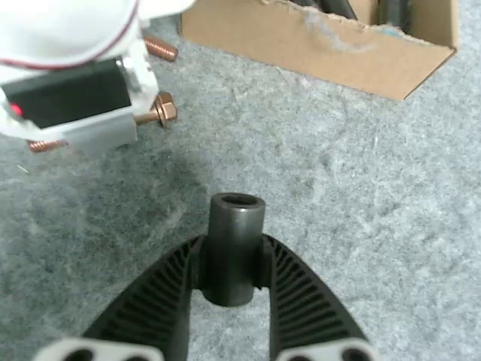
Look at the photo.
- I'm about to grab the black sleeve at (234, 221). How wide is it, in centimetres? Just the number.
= 2
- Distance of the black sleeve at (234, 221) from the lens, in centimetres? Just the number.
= 11
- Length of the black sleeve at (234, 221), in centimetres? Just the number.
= 4
